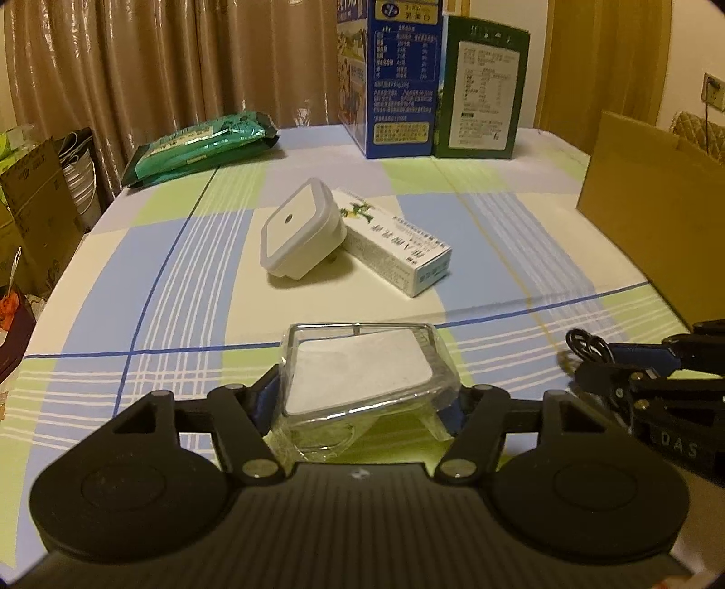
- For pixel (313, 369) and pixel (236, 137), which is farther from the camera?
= pixel (236, 137)
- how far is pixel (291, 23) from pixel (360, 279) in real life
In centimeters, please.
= 121.6
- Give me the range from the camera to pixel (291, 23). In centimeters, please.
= 93.4
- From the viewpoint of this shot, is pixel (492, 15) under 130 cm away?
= Yes.
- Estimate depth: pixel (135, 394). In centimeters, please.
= 16.4
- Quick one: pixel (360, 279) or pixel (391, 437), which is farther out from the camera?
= pixel (360, 279)
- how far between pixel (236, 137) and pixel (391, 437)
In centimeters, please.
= 38.5
